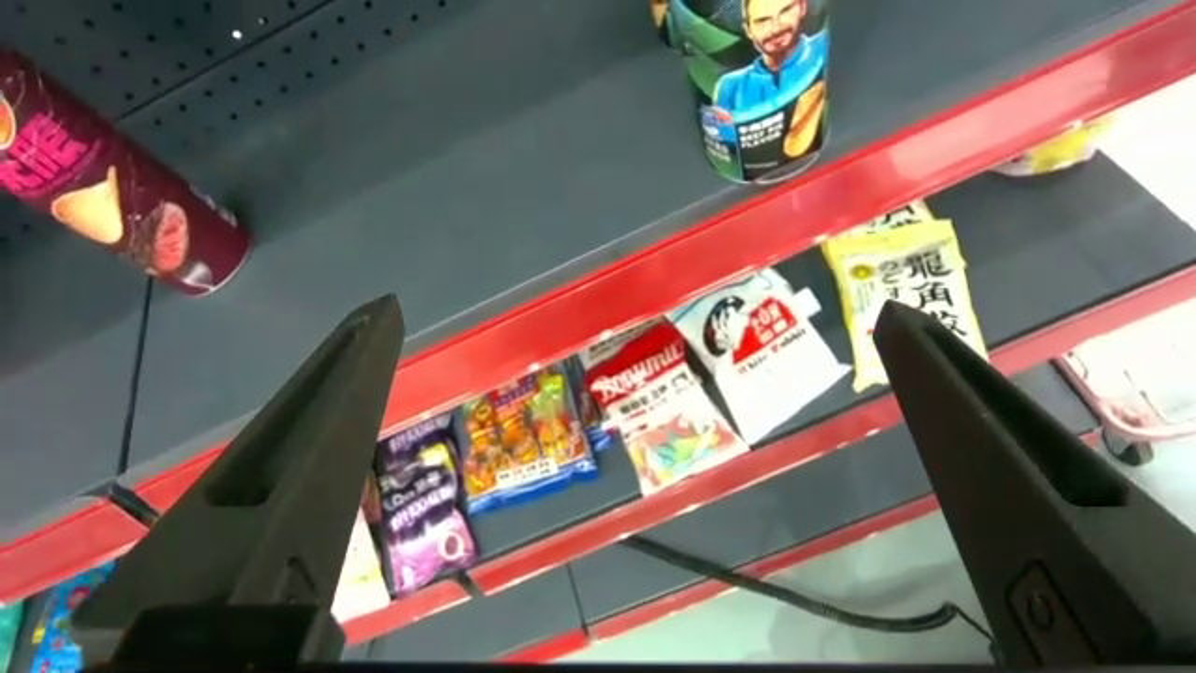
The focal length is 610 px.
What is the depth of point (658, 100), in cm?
36.9
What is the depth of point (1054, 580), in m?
0.08
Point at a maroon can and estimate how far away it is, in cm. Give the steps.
Location: (77, 169)
Edges: (69, 226), (131, 144)
Apparent size = √((131 - 69)² + (226 - 144)²) = 103 px
True size ≈ 6.4 cm
Distance = focal length · true size / apparent size = 610 · 6.4 / 103 = 37.9 cm
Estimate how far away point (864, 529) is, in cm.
98.0
